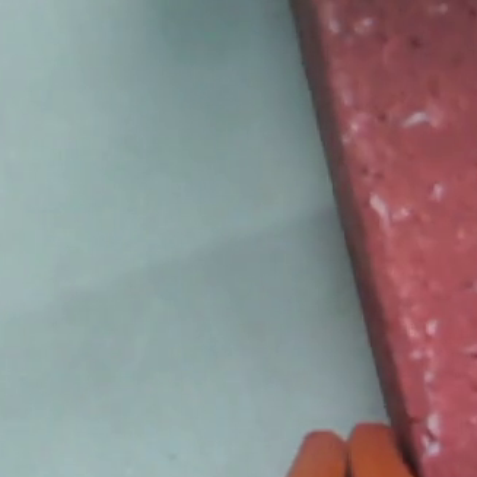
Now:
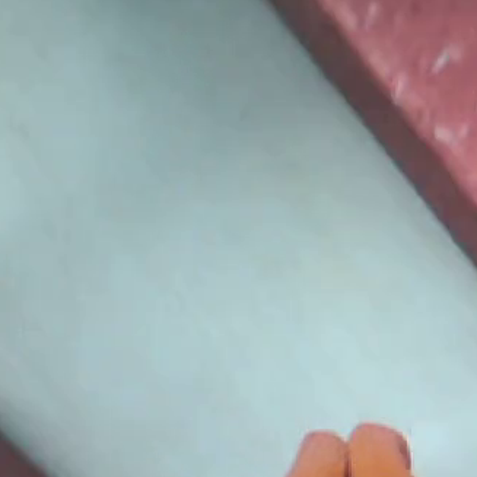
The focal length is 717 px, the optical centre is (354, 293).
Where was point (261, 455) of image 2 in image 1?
out of view
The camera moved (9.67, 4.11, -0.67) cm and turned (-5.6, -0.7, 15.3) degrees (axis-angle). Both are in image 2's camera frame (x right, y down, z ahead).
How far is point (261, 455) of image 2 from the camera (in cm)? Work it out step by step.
Same point in image 1: out of view, so can't triangulate
Estimated depth ≈ 17.2 cm
